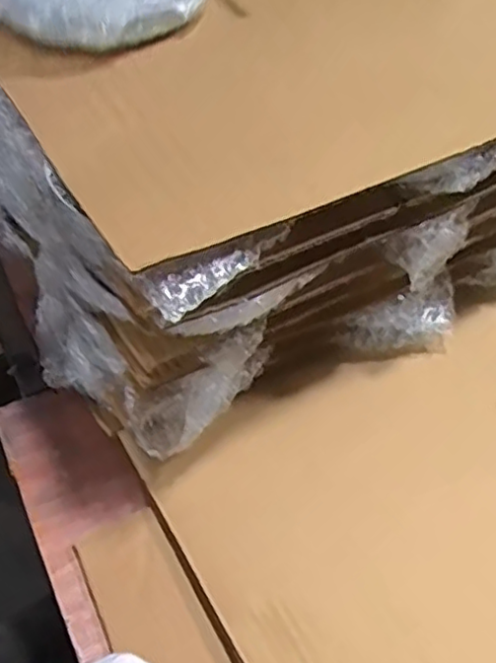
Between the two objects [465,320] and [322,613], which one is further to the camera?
[465,320]

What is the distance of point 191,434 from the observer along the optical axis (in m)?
0.401

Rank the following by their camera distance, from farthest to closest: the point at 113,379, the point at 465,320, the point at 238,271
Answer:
the point at 465,320 → the point at 113,379 → the point at 238,271

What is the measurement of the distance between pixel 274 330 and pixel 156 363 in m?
0.085

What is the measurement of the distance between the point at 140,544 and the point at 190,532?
0.033 m

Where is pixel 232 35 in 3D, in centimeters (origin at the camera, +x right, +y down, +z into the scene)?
(-1.1, -20.1, 45.0)

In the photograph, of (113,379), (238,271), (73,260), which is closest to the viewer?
(238,271)

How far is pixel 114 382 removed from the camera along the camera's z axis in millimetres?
408

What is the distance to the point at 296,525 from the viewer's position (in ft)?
1.332

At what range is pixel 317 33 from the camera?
472mm

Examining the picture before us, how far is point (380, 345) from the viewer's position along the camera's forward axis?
0.476 m

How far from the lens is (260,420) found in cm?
44.8

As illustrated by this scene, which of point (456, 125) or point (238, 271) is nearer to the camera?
point (238, 271)

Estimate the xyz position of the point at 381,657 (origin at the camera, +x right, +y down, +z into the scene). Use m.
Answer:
(0.074, 0.182, 0.359)

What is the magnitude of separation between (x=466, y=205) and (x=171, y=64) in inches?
8.29

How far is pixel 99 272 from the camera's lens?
357 millimetres

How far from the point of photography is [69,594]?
389mm

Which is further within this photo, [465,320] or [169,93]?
[465,320]

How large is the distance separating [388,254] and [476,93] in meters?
0.183

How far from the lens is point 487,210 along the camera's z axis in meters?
0.439

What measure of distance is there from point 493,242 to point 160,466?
0.283m

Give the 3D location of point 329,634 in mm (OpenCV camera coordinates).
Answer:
(47, 174, 367)

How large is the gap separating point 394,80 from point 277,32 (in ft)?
0.322
